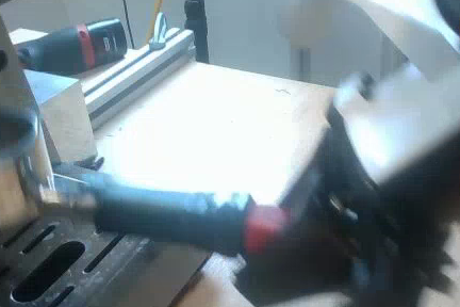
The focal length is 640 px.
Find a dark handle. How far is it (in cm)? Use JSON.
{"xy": [208, 222], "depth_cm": 28.5}
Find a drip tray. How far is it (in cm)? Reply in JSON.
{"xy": [94, 281], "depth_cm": 38.4}
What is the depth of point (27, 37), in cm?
83.2
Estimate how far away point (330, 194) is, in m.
0.25
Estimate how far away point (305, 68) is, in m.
1.39
